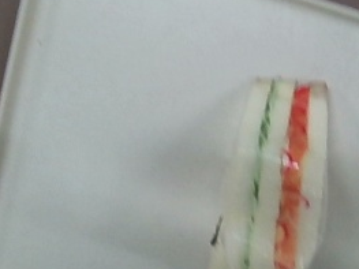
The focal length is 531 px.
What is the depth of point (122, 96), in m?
0.346
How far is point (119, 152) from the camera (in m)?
0.354
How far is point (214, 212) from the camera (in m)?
0.357
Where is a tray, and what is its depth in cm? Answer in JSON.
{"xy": [101, 81], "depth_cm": 34.6}
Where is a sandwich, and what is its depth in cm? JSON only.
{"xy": [272, 204], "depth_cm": 30.7}
